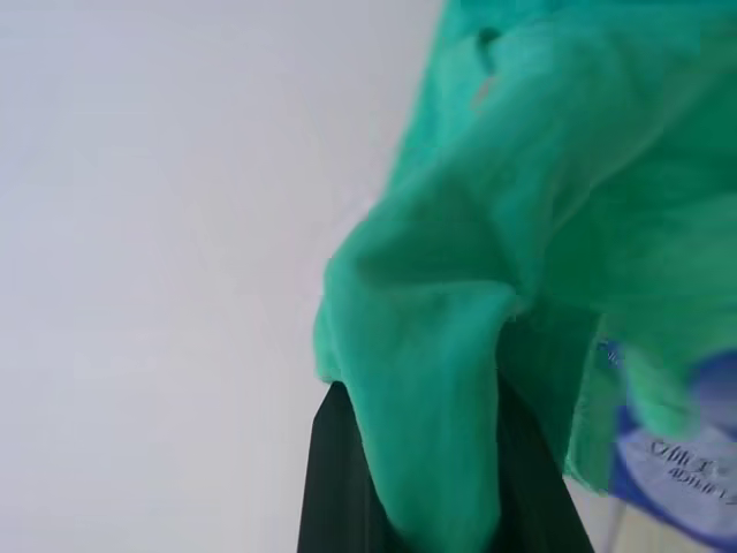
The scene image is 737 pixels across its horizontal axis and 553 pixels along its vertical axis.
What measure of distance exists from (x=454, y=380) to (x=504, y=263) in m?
0.028

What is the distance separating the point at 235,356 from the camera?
40.2 centimetres

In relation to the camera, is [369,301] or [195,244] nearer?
[369,301]

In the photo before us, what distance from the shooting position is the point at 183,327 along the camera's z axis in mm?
400

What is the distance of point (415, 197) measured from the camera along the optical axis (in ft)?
0.258

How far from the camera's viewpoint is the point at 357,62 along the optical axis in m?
0.323

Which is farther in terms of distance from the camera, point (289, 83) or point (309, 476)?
point (289, 83)

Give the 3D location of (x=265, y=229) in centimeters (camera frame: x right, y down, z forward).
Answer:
(-8.3, -4.0, 36.8)

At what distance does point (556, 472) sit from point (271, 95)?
1.102ft

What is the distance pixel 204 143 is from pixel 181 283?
0.120 m

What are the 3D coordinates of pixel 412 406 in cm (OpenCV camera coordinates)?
(0.6, 1.7, 6.2)

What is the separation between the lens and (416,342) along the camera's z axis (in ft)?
0.213

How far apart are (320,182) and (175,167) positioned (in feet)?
0.390

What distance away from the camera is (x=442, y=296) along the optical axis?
0.228ft

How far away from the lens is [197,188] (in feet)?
1.196

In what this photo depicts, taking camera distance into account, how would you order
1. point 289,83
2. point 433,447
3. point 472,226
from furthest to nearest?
1. point 289,83
2. point 472,226
3. point 433,447

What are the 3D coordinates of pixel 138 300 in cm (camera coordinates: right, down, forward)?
(-20.2, 1.9, 39.6)

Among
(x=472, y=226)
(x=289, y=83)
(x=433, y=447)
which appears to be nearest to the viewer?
(x=433, y=447)

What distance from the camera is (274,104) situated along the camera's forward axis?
1.114ft

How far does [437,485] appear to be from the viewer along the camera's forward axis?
59mm

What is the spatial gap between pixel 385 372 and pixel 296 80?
1.043ft
